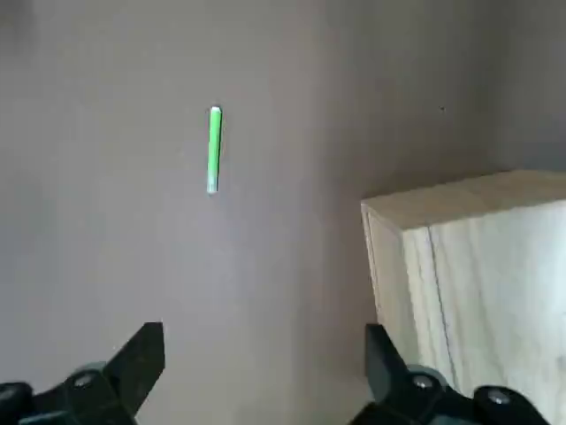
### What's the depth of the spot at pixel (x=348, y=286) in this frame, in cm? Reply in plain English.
The spot at pixel (x=348, y=286) lies at roughly 56.3 cm from the camera.

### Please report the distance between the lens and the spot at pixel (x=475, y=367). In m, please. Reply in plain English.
The spot at pixel (x=475, y=367) sits 0.364 m from the camera.

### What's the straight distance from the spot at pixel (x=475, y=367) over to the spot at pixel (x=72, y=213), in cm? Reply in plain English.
The Euclidean distance from the spot at pixel (x=475, y=367) to the spot at pixel (x=72, y=213) measures 59.4 cm.

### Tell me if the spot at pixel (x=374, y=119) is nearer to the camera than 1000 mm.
Yes.

